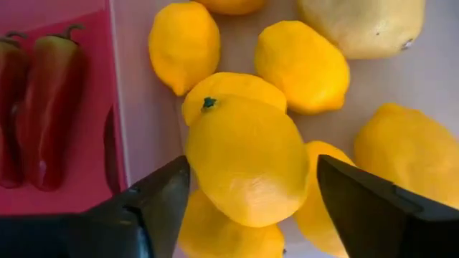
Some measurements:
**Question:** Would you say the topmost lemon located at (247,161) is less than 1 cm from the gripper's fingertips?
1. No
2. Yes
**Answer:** 1. No

